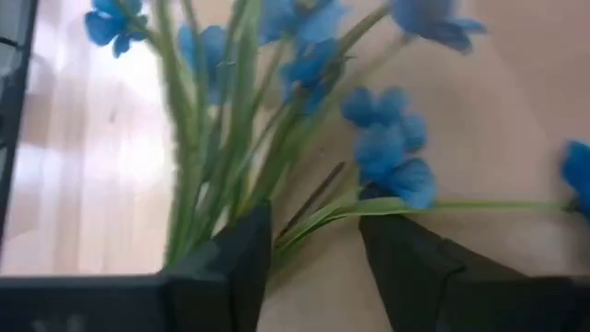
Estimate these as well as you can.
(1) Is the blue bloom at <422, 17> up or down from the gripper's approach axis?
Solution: Up
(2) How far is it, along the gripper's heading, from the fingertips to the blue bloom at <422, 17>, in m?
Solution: 0.032 m
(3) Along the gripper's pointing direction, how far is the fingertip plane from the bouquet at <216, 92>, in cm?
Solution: 4.3 cm
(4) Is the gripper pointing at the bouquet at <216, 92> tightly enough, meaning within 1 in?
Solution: Nope
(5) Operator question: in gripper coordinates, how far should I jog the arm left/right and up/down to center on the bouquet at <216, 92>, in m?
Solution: 0.046 m to the left, then 0.038 m up
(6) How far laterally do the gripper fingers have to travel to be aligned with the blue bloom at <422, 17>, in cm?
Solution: 4.0 cm to the right
